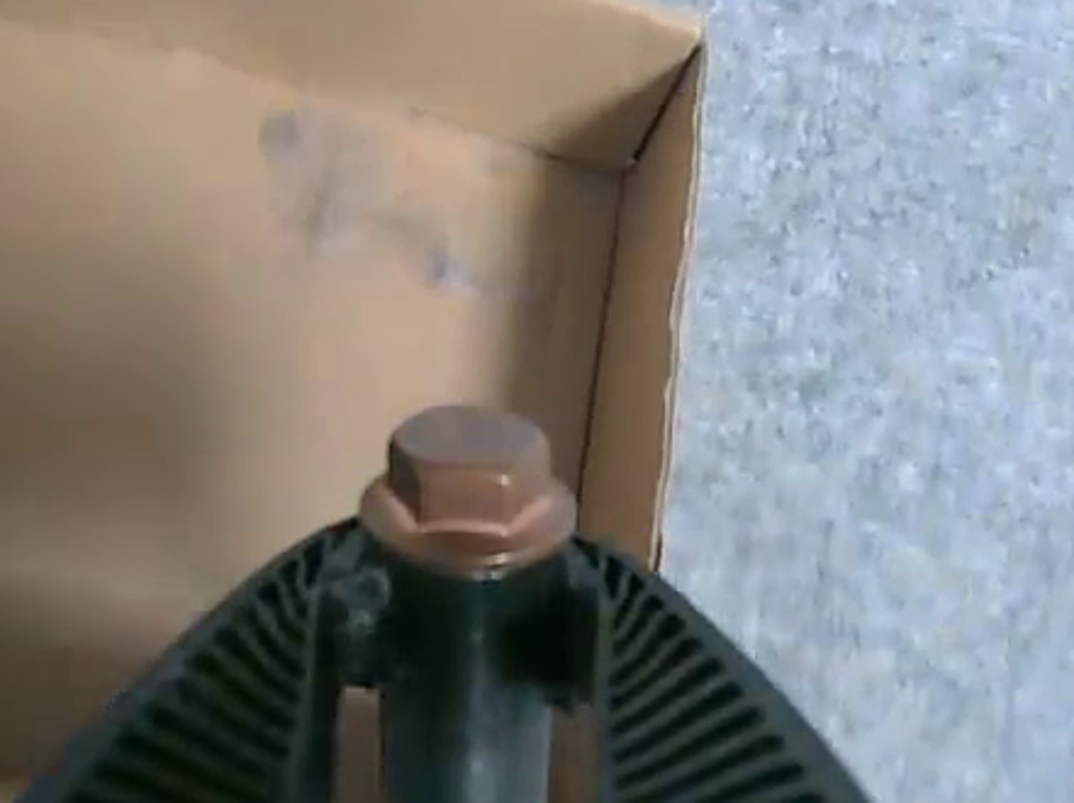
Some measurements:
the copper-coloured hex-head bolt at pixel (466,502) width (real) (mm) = 20
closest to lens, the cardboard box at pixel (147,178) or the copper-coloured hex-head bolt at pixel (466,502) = copper-coloured hex-head bolt
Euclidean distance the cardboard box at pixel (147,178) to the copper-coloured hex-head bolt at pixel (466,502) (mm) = 161
